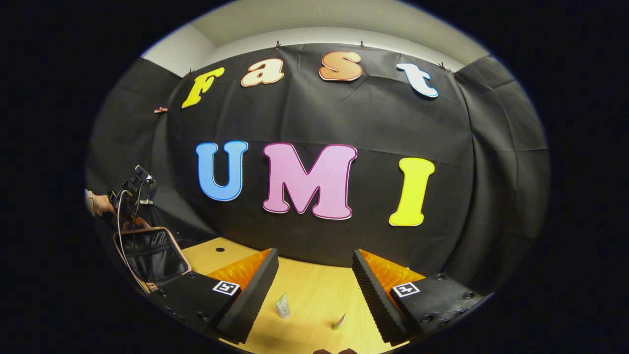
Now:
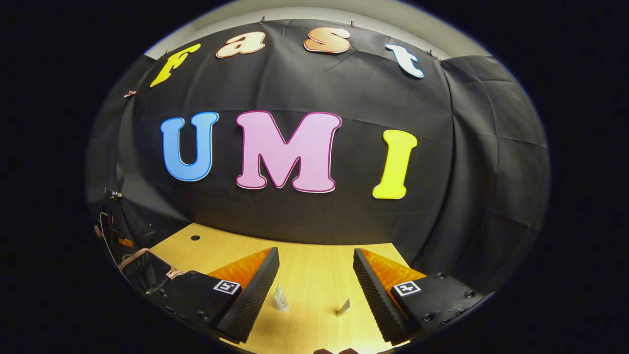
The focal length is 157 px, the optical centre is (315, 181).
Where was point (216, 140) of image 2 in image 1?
[246, 167]
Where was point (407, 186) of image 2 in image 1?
[424, 213]
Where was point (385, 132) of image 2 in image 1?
[401, 161]
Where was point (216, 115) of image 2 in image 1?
[246, 144]
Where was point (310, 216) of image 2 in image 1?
[328, 240]
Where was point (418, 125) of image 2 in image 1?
[435, 149]
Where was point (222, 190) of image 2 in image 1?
[249, 210]
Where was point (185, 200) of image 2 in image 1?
[214, 216]
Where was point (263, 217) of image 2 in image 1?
[285, 238]
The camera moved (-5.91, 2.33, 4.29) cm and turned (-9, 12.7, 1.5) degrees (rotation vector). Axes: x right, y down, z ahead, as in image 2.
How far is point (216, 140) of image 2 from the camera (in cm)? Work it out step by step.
In image 1: (246, 167)
Lens distortion: too large to triangulate
Estimated depth ≈ 46.9 cm
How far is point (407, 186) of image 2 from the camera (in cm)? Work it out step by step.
In image 1: (424, 213)
Lens distortion: too large to triangulate
Estimated depth ≈ 57.4 cm
